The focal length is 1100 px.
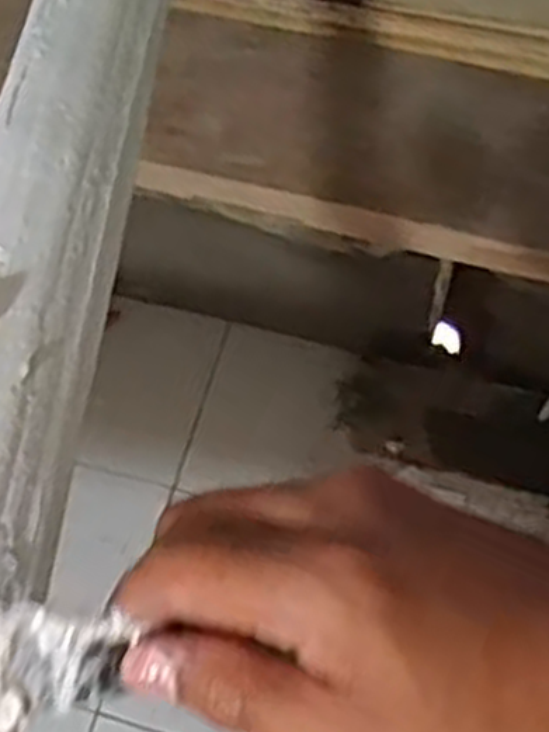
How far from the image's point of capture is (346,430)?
2.044 m

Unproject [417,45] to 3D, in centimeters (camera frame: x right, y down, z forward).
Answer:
(11.6, -26.2, 90.3)

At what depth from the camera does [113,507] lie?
6.369 ft

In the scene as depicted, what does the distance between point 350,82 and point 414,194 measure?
132 mm

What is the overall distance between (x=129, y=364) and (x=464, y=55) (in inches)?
54.28

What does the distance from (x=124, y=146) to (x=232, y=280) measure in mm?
1590

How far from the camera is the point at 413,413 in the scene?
2.113m

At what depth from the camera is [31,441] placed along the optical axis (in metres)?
0.391

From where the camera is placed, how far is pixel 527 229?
0.796 meters

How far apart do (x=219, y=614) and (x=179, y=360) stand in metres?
1.907

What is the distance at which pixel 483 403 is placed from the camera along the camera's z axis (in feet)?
6.998

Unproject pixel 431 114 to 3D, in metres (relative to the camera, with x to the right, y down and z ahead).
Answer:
(0.121, -0.197, 0.865)

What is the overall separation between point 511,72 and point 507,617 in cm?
68.8

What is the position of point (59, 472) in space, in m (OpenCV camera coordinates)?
(-0.078, 0.039, 0.397)

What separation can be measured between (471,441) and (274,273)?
0.490 m

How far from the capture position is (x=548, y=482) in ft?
6.967

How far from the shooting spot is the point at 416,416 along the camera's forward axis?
83.40 inches

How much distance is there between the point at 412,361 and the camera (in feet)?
7.072
